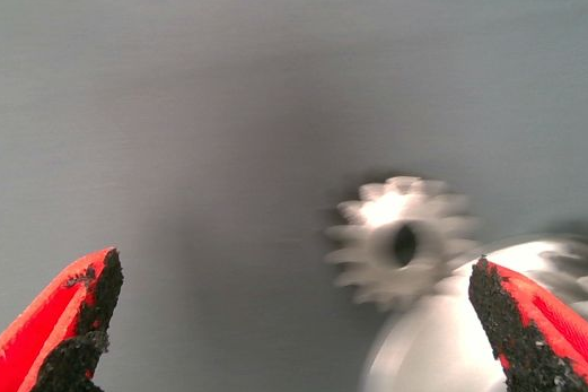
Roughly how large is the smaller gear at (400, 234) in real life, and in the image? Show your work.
Real size ~ 5.4 cm
Edge pixels: (339, 285), (452, 193)
Size in the image = sqrt((452 - 339)**2 + (285 - 193)**2) = 146 px
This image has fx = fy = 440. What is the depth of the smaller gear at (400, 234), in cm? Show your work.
Distance from the camera = focal length * real size / size in the image = 440 * 5.4 / 146 = 16.3 cm
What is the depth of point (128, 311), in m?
0.168
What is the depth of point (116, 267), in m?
0.092
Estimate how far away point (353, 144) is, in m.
0.162
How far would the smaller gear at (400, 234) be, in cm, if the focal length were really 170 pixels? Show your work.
Distance from the camera = focal length * real size / size in the image = 170 * 5.4 / 146 = 6.3 cm
